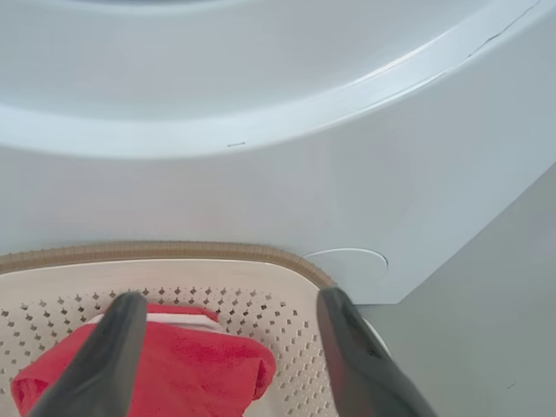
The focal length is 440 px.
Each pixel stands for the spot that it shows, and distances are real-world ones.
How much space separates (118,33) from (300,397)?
279mm

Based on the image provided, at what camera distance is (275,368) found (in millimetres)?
342

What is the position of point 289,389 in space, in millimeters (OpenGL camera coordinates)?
(9, -147, -346)

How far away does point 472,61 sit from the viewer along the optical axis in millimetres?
216

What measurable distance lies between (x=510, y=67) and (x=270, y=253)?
0.186 metres

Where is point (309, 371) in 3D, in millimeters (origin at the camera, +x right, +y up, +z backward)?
(24, -122, -321)

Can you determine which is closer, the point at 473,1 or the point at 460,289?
the point at 473,1

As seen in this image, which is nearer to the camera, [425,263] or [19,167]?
[19,167]

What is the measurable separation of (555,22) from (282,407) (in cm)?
31.4

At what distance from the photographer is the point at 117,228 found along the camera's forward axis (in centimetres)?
28.3

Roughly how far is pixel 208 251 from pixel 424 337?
27.1 centimetres

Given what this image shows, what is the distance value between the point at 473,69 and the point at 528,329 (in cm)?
39.0

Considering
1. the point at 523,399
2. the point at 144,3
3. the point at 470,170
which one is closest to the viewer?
the point at 144,3

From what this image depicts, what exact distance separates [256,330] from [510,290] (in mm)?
335

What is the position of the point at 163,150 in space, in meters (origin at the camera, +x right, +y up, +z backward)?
(-0.064, 0.032, -0.239)

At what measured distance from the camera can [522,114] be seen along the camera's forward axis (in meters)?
0.251

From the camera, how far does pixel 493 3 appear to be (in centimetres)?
20.2

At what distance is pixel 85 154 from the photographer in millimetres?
230

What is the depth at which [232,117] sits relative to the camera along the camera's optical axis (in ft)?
0.785

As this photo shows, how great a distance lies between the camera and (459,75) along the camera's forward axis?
0.727 feet

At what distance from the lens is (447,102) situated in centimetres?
23.5

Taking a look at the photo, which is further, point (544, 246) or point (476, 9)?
point (544, 246)

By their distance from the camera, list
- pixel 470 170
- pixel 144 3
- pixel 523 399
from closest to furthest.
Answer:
pixel 144 3 < pixel 470 170 < pixel 523 399
